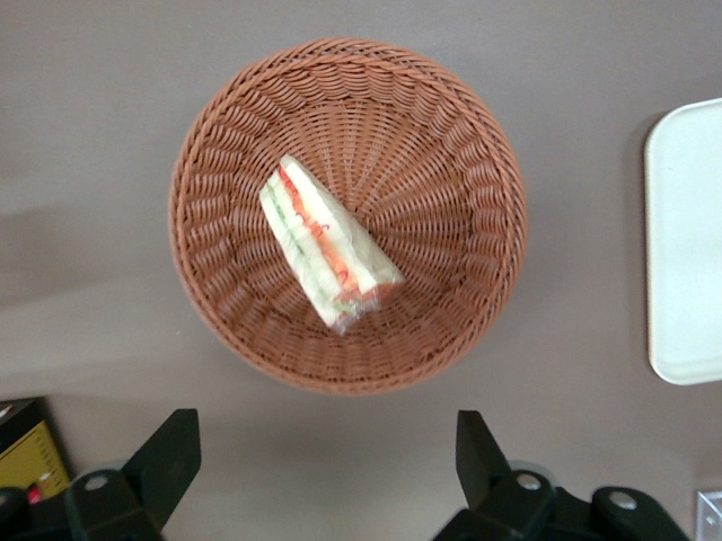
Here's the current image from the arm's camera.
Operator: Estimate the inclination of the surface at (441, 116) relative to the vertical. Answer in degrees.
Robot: 24°.
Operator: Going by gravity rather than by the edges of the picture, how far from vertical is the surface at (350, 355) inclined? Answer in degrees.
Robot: 34°.
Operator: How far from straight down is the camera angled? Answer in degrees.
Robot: 16°.
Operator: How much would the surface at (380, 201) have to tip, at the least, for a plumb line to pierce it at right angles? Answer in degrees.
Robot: 6°.
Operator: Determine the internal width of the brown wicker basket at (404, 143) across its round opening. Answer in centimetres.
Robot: 27.2 cm.
